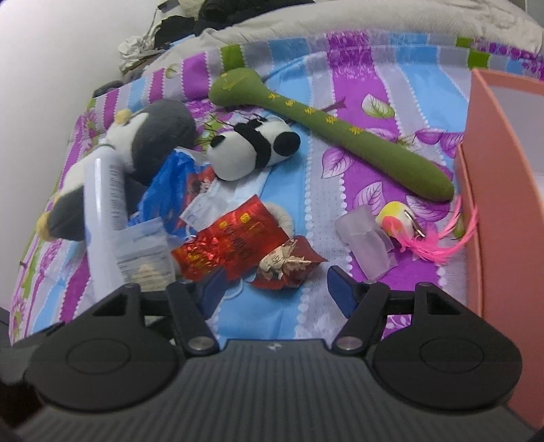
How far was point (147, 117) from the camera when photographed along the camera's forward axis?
31.2 centimetres

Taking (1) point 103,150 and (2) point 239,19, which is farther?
(2) point 239,19

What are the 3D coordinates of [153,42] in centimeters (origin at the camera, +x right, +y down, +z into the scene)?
(-82.0, -113.4, 126.4)

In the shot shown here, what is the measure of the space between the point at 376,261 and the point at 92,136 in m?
0.852

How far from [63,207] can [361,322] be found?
1.295 ft

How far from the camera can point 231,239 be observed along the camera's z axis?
222 millimetres

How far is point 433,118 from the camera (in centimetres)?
26.0

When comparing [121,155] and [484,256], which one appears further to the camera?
[121,155]

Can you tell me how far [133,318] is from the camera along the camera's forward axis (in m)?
0.067

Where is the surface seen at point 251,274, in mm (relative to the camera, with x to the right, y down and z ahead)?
(-23, 57, 228)

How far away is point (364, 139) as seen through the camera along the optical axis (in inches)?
9.79

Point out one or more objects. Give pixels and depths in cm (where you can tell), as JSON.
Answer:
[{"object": "small plush panda", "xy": [252, 150], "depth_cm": 27.8}, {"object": "red foil packet", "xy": [231, 241], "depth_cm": 22.2}, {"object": "orange box", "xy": [503, 190]}, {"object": "white bottle", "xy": [102, 218], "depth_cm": 24.6}, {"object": "blue plastic bag", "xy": [170, 190], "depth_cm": 25.6}, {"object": "pink feathered toy", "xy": [408, 224], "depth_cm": 19.0}]

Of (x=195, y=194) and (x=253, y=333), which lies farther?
(x=195, y=194)

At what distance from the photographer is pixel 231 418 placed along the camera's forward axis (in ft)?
0.121

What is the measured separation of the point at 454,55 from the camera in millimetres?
288

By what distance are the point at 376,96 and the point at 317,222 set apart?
209 mm

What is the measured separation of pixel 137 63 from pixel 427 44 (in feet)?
5.437

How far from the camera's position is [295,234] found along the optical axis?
237 millimetres
